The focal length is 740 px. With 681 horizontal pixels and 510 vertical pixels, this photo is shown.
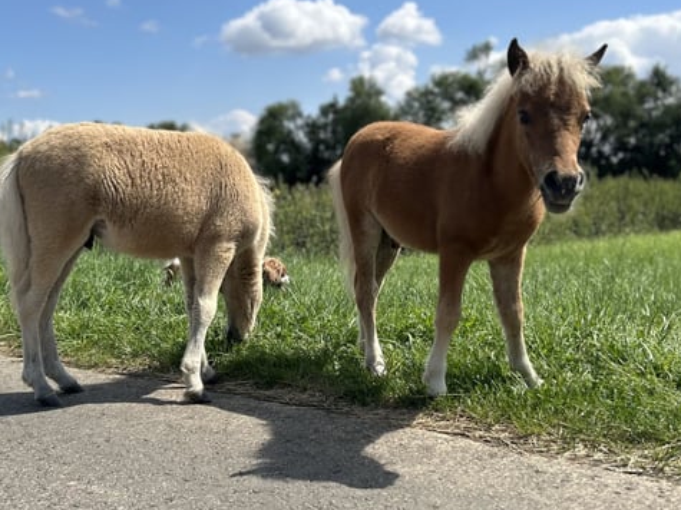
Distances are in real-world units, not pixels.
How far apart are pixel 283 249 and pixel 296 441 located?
10790 millimetres

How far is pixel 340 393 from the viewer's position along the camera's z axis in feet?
15.7

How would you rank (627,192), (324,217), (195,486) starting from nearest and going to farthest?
(195,486) < (324,217) < (627,192)

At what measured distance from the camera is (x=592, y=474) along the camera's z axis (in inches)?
135

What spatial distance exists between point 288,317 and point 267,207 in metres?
1.15

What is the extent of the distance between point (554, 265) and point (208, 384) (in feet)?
22.7

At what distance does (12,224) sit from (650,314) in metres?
4.82

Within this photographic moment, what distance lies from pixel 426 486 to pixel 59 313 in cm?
467

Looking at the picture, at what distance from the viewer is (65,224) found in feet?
15.4

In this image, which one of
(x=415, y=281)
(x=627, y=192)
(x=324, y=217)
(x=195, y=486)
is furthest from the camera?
(x=627, y=192)

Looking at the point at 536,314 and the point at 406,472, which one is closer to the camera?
the point at 406,472

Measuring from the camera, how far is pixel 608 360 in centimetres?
483

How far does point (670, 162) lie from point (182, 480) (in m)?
60.7

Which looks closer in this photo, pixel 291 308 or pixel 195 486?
pixel 195 486

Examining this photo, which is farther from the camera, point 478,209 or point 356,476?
point 478,209

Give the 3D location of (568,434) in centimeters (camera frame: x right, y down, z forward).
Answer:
(118, 93, 387)

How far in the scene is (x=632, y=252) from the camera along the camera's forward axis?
13.7 meters

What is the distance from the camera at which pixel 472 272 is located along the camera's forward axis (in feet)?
28.3

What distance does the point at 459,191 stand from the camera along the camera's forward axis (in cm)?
455

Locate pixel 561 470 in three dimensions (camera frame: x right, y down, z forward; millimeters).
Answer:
(1031, 1008, 3486)

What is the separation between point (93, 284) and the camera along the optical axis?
299 inches

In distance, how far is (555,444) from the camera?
3.82m

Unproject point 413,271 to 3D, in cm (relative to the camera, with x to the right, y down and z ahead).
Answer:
(95, 21, 965)
